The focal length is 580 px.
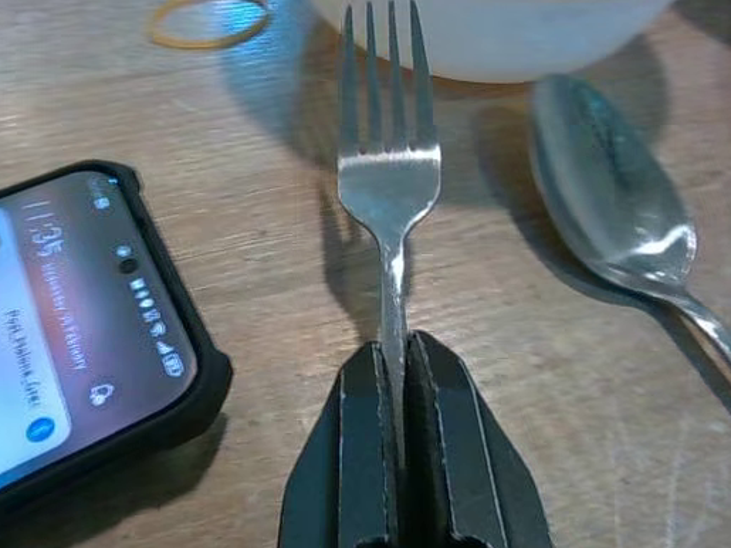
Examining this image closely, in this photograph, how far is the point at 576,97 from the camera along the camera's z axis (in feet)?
0.505

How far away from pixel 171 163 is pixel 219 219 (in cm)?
2.5

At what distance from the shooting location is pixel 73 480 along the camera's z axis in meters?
0.095

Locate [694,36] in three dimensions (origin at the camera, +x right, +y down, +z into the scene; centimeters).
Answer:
(11.2, -8.1, 20.0)

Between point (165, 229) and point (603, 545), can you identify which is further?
point (165, 229)

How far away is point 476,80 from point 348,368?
10.9cm

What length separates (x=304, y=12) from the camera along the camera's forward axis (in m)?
0.199

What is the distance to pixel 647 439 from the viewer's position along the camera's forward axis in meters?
0.121

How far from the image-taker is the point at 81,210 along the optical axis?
0.127 meters

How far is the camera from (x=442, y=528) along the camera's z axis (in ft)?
0.217

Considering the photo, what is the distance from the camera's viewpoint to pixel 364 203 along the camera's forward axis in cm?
12.4

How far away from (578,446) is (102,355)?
3.78 inches

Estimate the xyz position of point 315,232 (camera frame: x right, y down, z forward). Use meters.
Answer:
(-0.012, -0.011, 0.147)

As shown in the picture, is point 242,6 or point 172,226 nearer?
point 172,226

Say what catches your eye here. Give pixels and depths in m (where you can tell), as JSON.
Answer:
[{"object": "steel fork", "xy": [386, 185], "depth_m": 0.125}, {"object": "rubber band", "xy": [209, 17]}]

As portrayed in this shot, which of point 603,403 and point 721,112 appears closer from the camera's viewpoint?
point 603,403

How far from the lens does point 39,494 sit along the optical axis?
0.093 meters

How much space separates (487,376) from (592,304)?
3.3 centimetres
